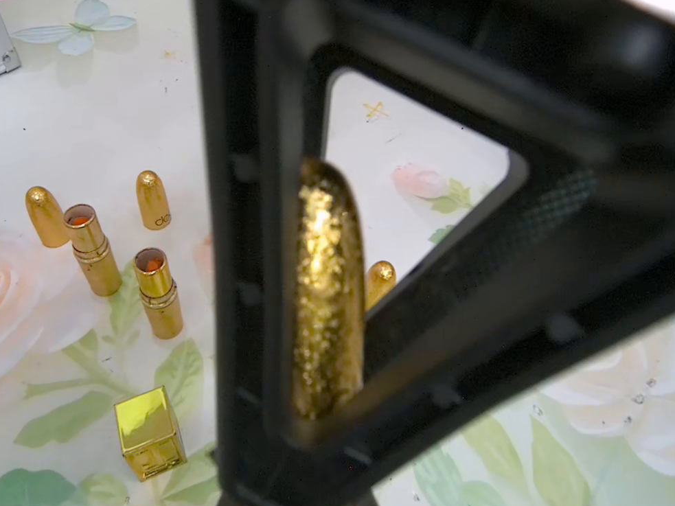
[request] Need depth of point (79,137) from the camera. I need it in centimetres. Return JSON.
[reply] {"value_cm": 36.4}
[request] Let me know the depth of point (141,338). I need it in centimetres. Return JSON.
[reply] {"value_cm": 26.6}
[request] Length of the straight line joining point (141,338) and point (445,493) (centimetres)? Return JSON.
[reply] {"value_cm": 18.4}
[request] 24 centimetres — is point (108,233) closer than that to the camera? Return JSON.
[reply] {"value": false}
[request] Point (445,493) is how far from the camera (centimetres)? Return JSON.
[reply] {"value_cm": 23.7}
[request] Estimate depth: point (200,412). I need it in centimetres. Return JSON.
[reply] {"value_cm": 24.5}
